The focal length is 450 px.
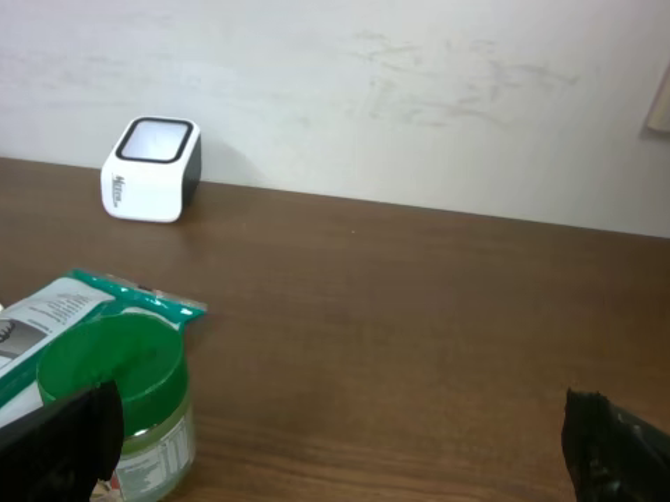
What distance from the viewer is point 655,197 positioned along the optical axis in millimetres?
596

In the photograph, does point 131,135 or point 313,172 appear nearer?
point 131,135

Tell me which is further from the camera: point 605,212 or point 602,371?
point 605,212

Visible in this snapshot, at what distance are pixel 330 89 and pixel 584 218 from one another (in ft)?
1.26

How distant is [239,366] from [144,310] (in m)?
0.09

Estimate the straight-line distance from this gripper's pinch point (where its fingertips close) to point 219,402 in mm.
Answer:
234

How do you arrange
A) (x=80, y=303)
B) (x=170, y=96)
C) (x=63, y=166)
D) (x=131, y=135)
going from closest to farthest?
(x=80, y=303)
(x=131, y=135)
(x=170, y=96)
(x=63, y=166)

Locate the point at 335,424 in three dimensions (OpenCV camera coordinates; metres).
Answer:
(0.000, 0.115, 0.299)

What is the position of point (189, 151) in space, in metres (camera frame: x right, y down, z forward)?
(-0.168, -0.115, 0.520)

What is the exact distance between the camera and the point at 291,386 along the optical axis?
324 millimetres

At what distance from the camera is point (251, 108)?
1.910ft

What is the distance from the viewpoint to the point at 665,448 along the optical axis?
69 millimetres

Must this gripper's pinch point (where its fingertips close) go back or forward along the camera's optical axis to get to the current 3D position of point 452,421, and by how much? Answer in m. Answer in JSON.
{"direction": "forward", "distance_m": 0.216}

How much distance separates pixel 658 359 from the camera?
39.2 centimetres

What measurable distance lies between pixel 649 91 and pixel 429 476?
523mm

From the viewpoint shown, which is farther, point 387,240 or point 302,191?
point 302,191

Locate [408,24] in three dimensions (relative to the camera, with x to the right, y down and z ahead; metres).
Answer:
(0.084, -0.261, 0.519)

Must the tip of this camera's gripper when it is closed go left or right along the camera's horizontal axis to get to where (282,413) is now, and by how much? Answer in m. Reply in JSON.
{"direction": "left", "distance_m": 0.034}

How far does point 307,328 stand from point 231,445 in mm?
125

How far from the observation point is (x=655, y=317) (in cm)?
44.9

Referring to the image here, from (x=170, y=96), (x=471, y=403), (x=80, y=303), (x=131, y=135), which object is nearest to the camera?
(x=471, y=403)

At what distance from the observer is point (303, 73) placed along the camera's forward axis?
1.821 feet

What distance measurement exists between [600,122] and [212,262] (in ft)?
1.61

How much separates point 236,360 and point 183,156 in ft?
0.90

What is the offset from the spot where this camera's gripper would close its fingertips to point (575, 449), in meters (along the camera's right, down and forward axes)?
(0.049, 0.005, -0.004)

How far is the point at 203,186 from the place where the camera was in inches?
24.51

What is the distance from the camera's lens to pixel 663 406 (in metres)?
0.34
